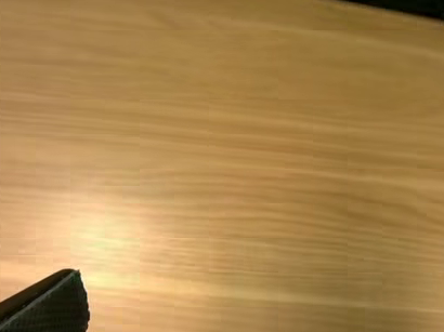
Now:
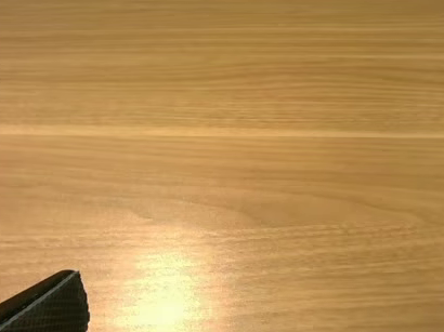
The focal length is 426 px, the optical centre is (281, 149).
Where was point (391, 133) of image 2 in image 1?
[335, 299]
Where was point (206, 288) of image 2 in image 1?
out of view
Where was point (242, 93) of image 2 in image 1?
[189, 224]
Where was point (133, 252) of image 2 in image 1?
out of view
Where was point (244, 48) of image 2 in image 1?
[199, 147]
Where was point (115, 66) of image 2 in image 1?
[49, 163]
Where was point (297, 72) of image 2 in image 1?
[252, 195]
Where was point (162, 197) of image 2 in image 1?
out of view
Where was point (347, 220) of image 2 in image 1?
out of view
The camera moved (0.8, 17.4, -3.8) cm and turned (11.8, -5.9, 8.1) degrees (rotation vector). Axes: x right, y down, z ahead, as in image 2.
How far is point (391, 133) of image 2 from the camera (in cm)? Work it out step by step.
Match in image 1: (335, 299)
Lens distortion: small
Corrected for the turn = (335, 299) rotated by (-11.8, 5.9, -8.1) degrees = (418, 398)
Shift in y = 398 - 133 = 265 px
Pixels from centre = 398 - 149 = 249 px
Depth = (focal length * move down - pixels from centre * move ahead) / shift = (426 * 17.4 - 249 * (-3.8)) / 265 = (7412.4 - (-946.2)) / 265 = 8358.6 / 265 = 31.5 cm
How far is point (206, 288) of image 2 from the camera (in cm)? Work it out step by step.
Match in image 1: out of view, so can't triangulate
Depth by eye ~ 22.2 cm
